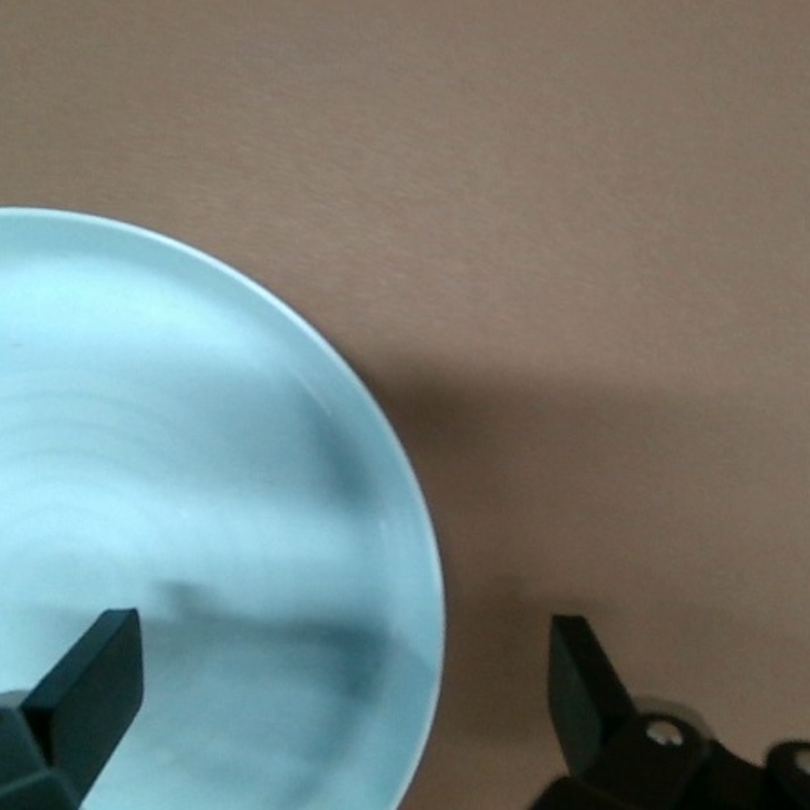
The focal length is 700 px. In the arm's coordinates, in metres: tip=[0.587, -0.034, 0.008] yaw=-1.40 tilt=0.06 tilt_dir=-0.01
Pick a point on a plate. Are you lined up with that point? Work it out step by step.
Plate: pixel (77, 421)
Spot straight below the gripper: (352, 620)
Offset right in the picture ~ -0.065 m
Offset up in the picture ~ 0.050 m
Picture right, in the arm's axes = (cos(yaw), sin(yaw)) = (cos(-1.40), sin(-1.40)) = (0.170, -0.985)
Picture up, in the arm's axes = (-sin(yaw), cos(yaw)) = (0.985, 0.170)
Move = offset right * picture right + offset up * picture up = -0.065 * (0.170, -0.985) + 0.050 * (0.985, 0.170) = (0.038, 0.073) m
New position = tip + move = (0.587, -0.034) + (0.038, 0.073) = (0.625, 0.039) m
Length of the move = sqrt(0.038**2 + 0.073**2) = 0.082 m
Lined up (within 0.02 m)? 0.082 >= 0.02, so no
